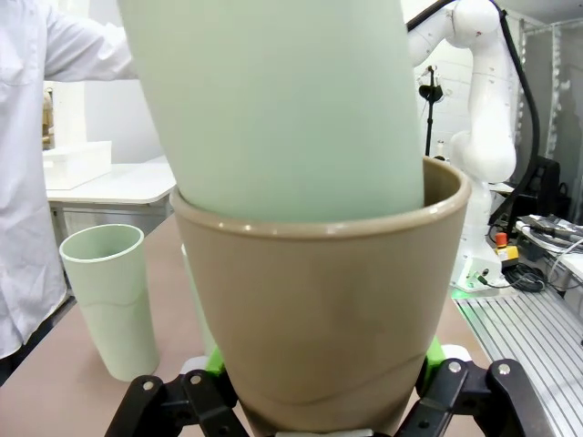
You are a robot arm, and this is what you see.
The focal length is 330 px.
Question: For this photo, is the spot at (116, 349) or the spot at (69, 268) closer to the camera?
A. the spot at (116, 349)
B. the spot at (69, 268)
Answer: B. the spot at (69, 268)

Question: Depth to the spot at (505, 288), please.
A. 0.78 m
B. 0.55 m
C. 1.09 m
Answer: A. 0.78 m

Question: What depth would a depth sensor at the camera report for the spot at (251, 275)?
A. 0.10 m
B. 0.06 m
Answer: B. 0.06 m

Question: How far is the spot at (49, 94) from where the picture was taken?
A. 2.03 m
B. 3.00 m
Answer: A. 2.03 m

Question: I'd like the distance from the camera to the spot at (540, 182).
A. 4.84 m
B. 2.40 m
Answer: B. 2.40 m

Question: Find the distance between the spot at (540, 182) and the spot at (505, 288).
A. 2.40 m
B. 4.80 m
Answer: A. 2.40 m

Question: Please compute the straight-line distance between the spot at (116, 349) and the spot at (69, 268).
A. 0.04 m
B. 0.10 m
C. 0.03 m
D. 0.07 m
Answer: B. 0.10 m

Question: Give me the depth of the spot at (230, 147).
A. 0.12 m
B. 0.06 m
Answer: B. 0.06 m

